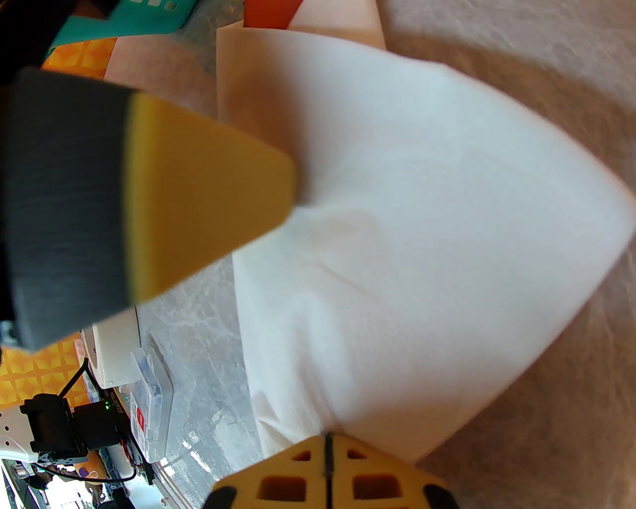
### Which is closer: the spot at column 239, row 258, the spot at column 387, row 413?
spot at column 387, row 413

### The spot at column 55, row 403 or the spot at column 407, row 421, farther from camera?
spot at column 55, row 403

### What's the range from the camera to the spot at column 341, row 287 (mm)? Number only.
86

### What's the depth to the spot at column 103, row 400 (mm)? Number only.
337

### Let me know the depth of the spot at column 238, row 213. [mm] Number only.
62

